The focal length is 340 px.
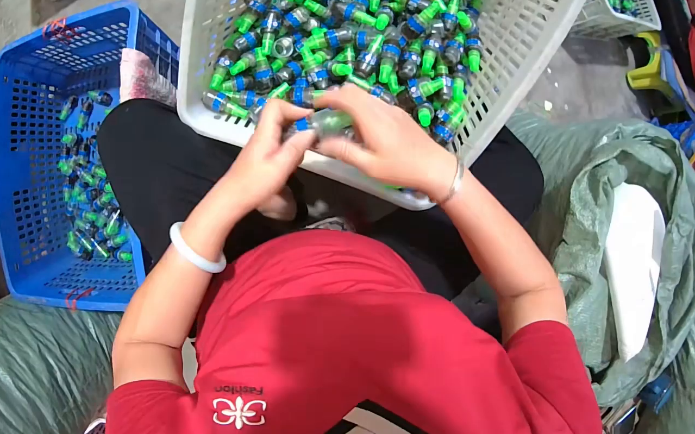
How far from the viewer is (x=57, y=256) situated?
2.137 feet

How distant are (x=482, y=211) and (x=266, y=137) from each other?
0.761 ft

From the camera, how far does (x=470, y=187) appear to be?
1.087 ft

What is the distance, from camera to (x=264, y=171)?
30.8 centimetres

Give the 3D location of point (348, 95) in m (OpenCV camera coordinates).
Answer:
(0.003, -0.118, 0.311)

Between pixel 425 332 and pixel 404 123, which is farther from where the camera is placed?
pixel 404 123

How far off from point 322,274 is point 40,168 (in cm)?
82.5

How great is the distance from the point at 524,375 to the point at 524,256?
14.9 cm

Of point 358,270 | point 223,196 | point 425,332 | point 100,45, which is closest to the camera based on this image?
point 425,332

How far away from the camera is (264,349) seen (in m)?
0.246

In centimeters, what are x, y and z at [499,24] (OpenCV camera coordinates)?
(25.2, -30.8, 43.2)

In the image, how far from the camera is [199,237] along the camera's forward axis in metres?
0.316

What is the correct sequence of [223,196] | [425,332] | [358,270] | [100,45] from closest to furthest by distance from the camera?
[425,332], [223,196], [358,270], [100,45]

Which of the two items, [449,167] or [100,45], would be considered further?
[100,45]

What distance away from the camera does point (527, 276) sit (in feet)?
1.119

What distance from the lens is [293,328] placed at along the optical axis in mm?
264

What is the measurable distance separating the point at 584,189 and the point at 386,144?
0.999 ft

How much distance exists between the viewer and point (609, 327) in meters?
0.390

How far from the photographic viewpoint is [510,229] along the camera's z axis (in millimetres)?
346

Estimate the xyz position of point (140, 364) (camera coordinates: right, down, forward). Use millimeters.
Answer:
(-212, 155, 275)

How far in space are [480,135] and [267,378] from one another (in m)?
0.396

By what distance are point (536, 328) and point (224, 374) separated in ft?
0.973
